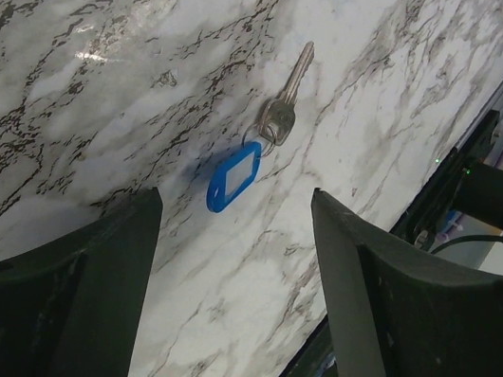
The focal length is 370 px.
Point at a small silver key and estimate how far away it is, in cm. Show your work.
Location: (277, 121)
Edge pixels: (269, 140), (308, 42)
Apparent size = sqrt((308 - 269)^2 + (140 - 42)^2) = 105 px
Real size: about 5.2 cm
Distance = focal length * real size / apparent size = 370 * 5.2 / 105 = 18.3 cm
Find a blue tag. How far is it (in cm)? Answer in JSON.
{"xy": [234, 173], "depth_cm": 16.5}
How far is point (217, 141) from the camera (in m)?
0.167
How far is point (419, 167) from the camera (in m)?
0.354
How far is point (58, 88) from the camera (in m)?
0.114
